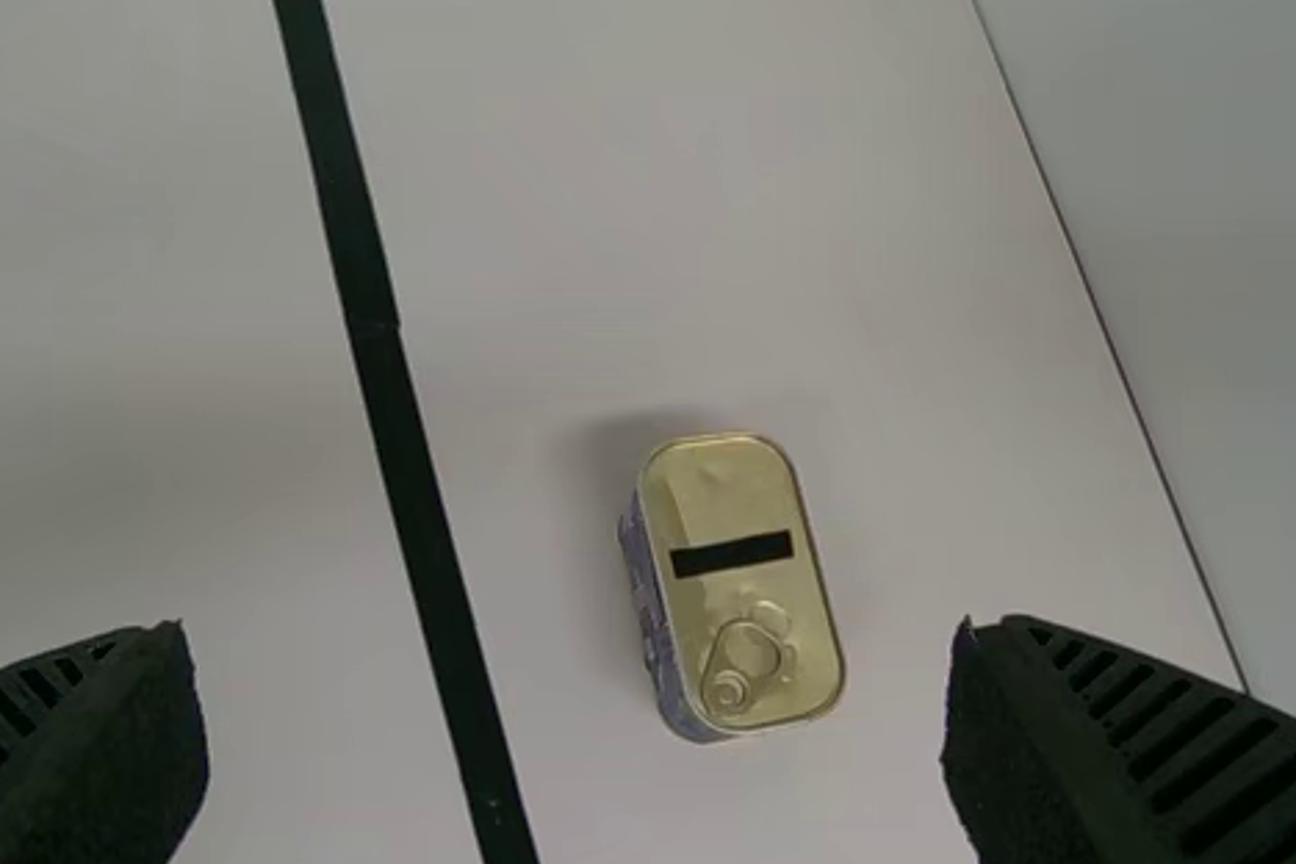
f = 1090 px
| the tin estimated length | 4.0 inches |
| the tin width estimate | 2.5 inches |
